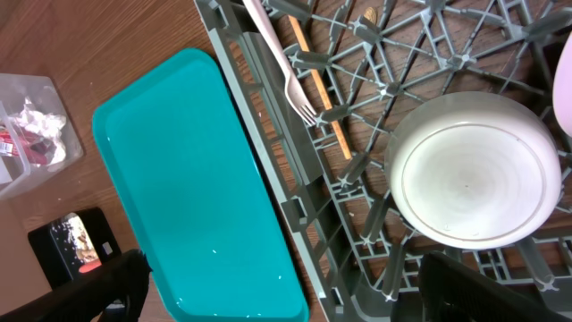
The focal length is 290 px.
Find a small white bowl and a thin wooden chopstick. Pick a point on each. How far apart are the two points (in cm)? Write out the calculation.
Small white bowl: pixel (474, 165), depth ≈ 18.6 cm
Thin wooden chopstick: pixel (295, 22), depth ≈ 27.8 cm
Offset in the image plane ≈ 17.6 cm
Depth offset = 27.8 − 18.6 = 9.2 cm
Distance = √(offset in the image plane² + depth offset²) = √(17.6² + 9.2²) = 19.9 cm
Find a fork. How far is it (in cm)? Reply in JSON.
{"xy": [297, 97], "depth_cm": 30.3}
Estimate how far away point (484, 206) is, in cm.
18.9
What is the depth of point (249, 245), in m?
0.418
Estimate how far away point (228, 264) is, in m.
0.446
